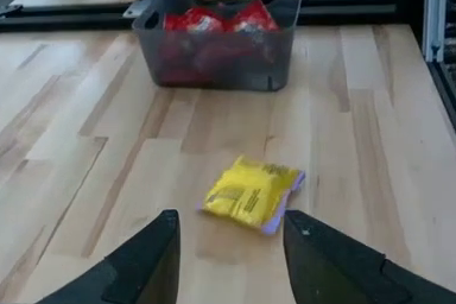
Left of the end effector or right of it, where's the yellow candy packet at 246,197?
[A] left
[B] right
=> [B] right
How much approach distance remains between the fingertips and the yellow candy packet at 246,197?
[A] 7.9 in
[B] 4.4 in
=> [A] 7.9 in
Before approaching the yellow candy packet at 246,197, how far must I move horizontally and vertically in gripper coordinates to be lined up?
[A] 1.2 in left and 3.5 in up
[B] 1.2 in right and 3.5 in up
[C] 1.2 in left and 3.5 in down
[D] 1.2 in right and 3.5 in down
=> [D] 1.2 in right and 3.5 in down
